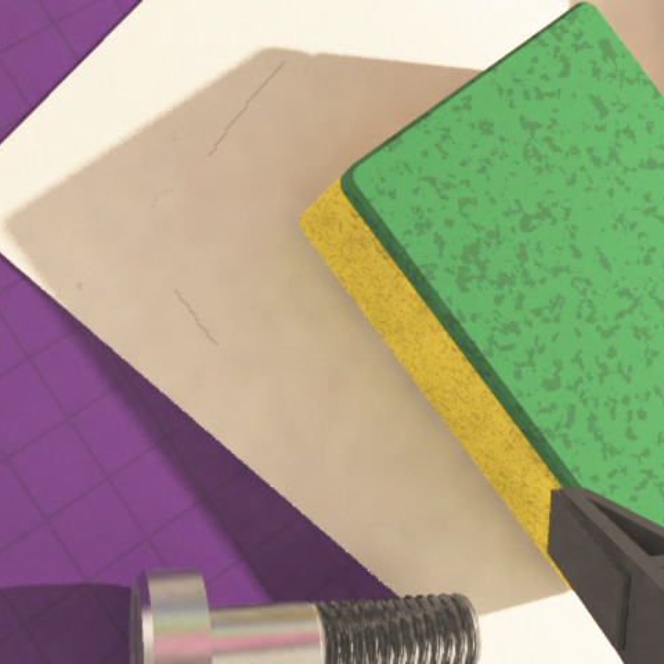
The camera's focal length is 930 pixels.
**Which way should you move, and how far in each direction, so you point directly at the bolt?
(A) 1.2 centimeters to the right / 3.4 centimeters up
(B) 1.2 centimeters to the right / 3.4 centimeters down**
B

**Tell me the gap between the fingertips and the spot at pixel x=531, y=560.
(A) 10.0 centimeters
(B) 5.7 centimeters**
A

**Side offset from my fingertips to the sponge at x=581, y=292?
(A) 6.8 centimeters to the left
(B) 6.8 centimeters to the right**
B

**Distance, please: fingertips to the spot at pixel x=426, y=472.
(A) 8.1 centimeters
(B) 13.5 centimeters
(C) 22.5 centimeters
(D) 37.4 centimeters**
A

**The spot at pixel x=331, y=288: how do the jaws need to move on all three axes to get there?
(A) 2.2 centimeters to the left / 2.1 centimeters down / 7.8 centimeters forward
(B) 2.2 centimeters to the left / 2.1 centimeters up / 7.8 centimeters forward
(C) 2.2 centimeters to the right / 2.1 centimeters up / 7.8 centimeters forward
(D) 2.2 centimeters to the right / 2.1 centimeters down / 7.8 centimeters forward**
C

**Measure how far the sponge at x=581, y=292 sits above or below the gripper's centerline in the wrist view.
(A) 2.6 centimeters up
(B) 2.6 centimeters down**
A

